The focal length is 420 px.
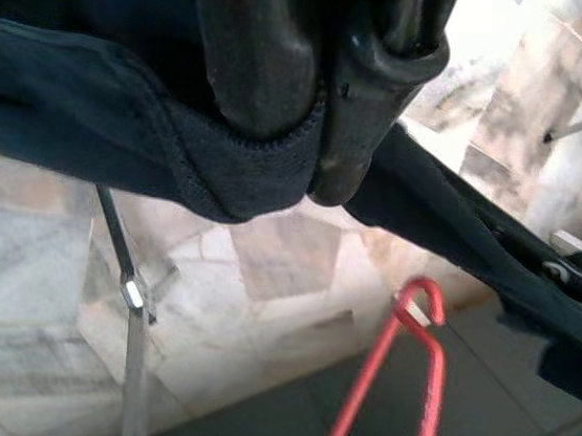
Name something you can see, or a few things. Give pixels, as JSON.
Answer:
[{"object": "red hanger", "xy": [434, 389]}, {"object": "dark cloth", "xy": [113, 92]}]

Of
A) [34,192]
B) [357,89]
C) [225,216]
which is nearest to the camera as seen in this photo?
[357,89]

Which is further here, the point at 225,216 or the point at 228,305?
the point at 228,305

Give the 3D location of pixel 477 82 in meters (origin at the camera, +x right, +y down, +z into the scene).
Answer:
(0.412, -0.300, 0.931)

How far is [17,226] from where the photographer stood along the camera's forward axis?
76.6 cm

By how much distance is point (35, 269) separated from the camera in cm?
81.4

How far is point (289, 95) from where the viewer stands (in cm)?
6.3

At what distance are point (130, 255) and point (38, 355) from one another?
544 millimetres

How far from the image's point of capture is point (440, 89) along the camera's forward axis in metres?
0.908

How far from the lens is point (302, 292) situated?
42.02 inches

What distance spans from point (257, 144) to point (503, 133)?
111.3 centimetres

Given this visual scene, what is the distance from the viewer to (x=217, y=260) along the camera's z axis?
3.073 ft

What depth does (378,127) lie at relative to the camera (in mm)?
70

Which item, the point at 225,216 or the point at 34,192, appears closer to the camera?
the point at 225,216

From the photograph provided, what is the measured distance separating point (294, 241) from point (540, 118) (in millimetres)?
687

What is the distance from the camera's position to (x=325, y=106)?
66mm

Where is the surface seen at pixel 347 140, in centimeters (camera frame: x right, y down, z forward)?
(1.0, -1.3, 7.2)
